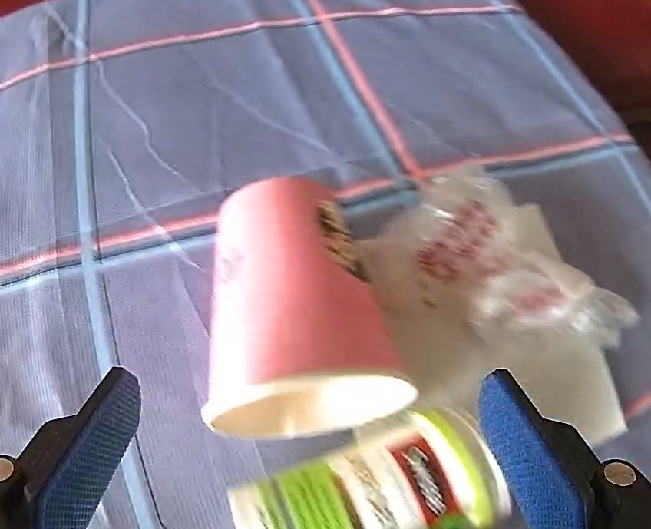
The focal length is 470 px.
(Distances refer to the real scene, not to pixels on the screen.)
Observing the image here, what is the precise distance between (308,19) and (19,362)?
284 mm

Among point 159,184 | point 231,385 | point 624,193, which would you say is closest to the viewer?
point 231,385

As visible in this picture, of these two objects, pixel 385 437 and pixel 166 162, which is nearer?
pixel 385 437

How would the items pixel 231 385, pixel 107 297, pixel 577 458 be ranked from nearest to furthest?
pixel 577 458 → pixel 231 385 → pixel 107 297

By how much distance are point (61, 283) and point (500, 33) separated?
0.353m

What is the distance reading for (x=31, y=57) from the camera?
0.265 metres

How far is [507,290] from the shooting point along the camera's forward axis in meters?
0.191

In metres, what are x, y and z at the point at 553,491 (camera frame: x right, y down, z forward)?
(0.042, 0.042, 0.072)

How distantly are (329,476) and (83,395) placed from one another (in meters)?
0.114

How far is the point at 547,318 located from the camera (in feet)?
0.626

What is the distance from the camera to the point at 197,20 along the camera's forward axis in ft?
0.965

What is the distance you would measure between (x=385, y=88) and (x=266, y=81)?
0.244ft

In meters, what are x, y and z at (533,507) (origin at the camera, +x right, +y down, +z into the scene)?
(0.042, 0.048, 0.078)

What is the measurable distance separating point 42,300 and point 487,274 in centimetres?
20.5

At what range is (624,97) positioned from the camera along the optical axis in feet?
1.696

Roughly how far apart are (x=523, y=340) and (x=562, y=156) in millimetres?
134

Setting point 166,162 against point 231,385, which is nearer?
point 231,385

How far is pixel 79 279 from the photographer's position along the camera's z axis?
0.204 meters

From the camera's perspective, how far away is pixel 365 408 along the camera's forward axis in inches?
6.48

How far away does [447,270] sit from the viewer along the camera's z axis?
0.626 ft

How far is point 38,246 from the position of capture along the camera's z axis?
0.683 feet

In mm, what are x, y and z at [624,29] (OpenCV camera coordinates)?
(422, -321, 500)

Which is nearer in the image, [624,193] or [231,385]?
[231,385]
